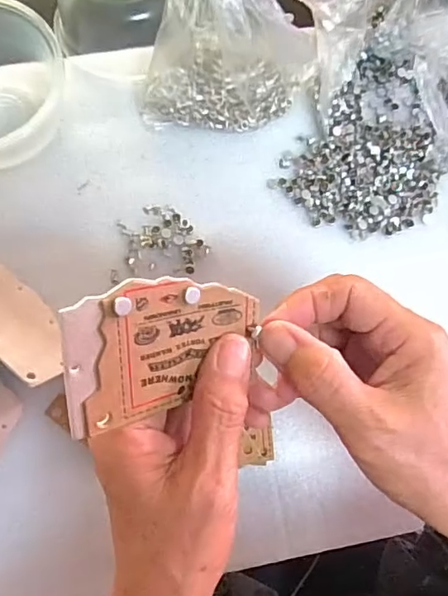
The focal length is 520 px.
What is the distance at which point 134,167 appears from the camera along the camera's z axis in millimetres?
386

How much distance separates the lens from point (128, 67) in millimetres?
411

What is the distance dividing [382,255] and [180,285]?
0.662 feet

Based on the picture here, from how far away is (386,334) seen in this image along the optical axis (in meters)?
0.220

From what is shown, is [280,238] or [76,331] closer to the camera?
[76,331]

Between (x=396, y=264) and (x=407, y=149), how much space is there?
0.085 m

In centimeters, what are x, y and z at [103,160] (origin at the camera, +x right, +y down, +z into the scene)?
(-8.3, -9.5, 38.8)

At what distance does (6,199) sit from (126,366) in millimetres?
236

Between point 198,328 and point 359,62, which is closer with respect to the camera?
point 198,328

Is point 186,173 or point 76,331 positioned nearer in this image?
point 76,331

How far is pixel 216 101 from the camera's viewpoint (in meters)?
0.387

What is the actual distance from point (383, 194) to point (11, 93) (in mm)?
274

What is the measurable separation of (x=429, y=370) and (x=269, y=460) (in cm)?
13.7

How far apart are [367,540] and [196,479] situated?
0.507 feet

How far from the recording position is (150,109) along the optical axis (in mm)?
391

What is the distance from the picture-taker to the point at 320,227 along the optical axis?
1.206 ft

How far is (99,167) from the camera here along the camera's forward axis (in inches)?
15.20

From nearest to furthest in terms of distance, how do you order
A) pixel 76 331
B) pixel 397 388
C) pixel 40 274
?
pixel 76 331 < pixel 397 388 < pixel 40 274

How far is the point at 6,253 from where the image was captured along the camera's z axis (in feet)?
1.202

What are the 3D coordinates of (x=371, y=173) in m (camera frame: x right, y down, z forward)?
(0.103, -0.085, 0.370)

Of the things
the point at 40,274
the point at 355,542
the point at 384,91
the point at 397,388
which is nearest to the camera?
the point at 397,388

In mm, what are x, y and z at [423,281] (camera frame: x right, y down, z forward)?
(139, -11, 359)

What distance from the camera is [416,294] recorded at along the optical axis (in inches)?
14.08
